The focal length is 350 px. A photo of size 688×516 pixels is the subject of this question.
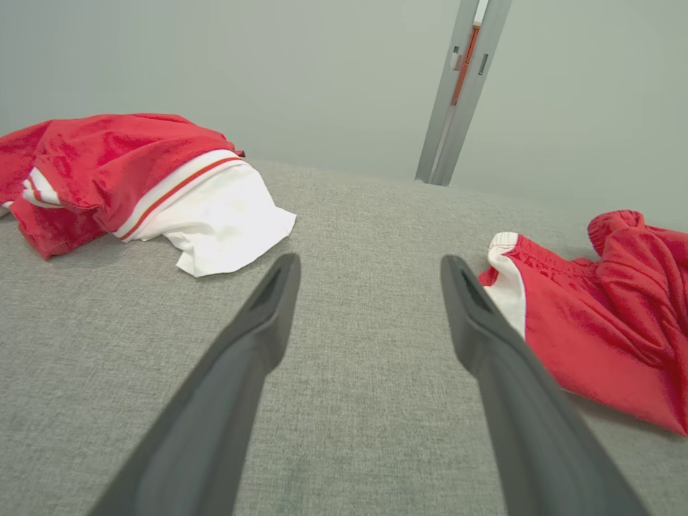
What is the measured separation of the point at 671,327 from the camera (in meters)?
0.203

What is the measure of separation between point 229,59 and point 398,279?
1.909 ft

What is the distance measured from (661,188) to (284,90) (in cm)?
84.7

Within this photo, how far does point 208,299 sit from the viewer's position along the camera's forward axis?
230 mm

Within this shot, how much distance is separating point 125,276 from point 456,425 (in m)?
0.226

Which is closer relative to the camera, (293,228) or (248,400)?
(248,400)

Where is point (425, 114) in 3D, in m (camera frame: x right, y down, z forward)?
(0.161, -0.284, 0.674)

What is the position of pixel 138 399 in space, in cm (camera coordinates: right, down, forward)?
(-10.2, 7.0, 17.8)

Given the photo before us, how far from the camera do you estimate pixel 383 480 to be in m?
0.163

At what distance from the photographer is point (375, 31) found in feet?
1.943

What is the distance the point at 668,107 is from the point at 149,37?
98.9cm

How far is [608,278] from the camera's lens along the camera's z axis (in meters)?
0.228

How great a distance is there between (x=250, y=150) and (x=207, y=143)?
47.7cm

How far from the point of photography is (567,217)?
1.339ft

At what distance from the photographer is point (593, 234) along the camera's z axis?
28.5 centimetres

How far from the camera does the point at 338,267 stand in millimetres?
267

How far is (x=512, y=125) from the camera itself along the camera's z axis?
668 millimetres

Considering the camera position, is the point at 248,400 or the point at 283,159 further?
the point at 283,159

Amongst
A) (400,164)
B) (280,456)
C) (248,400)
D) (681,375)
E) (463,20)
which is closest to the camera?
(248,400)

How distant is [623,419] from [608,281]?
0.086 metres

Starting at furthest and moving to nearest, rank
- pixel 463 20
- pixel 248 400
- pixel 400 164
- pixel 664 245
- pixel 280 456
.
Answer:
pixel 400 164 → pixel 463 20 → pixel 664 245 → pixel 280 456 → pixel 248 400

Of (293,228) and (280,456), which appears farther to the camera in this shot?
(293,228)

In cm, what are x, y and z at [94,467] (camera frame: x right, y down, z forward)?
(-10.9, 9.2, 15.5)
